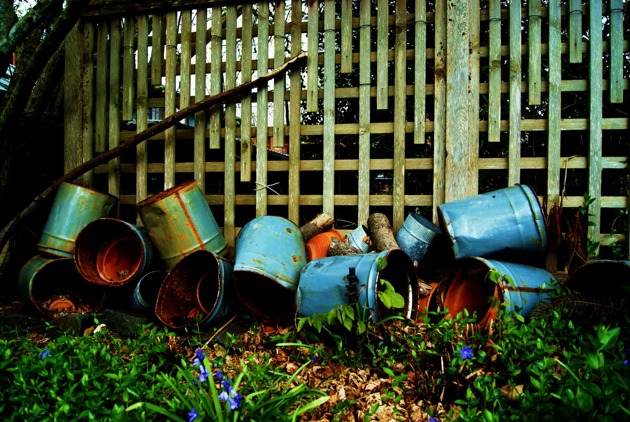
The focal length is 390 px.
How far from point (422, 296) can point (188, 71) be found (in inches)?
97.8

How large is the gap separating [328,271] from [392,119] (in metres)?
2.14

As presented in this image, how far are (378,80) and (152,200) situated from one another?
5.85 ft

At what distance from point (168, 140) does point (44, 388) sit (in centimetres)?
208

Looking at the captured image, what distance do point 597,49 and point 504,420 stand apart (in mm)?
2484

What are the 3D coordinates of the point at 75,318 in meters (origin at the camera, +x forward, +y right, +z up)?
(2.38, -1.45, -0.65)

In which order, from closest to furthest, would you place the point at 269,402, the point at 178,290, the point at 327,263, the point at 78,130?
the point at 269,402 → the point at 327,263 → the point at 178,290 → the point at 78,130

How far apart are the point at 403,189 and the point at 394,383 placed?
1.59 metres

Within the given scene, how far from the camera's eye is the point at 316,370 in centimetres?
173

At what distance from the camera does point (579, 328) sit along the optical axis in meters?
1.67

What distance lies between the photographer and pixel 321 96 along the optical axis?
3.05 meters

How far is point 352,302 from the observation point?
192 cm

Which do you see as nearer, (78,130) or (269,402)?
(269,402)

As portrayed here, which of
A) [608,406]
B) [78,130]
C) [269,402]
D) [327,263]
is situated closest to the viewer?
[608,406]

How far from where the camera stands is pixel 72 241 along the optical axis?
2795 millimetres

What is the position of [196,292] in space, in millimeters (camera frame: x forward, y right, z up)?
(2648, -800, -546)

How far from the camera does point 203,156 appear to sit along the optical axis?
3.15 meters

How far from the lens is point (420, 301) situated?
7.66ft

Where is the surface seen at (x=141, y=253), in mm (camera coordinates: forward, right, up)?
(2748, -1215, -297)

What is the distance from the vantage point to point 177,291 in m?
2.56

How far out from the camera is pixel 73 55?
3.34 metres

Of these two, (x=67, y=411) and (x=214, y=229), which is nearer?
(x=67, y=411)

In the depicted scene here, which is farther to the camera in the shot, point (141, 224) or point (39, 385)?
point (141, 224)
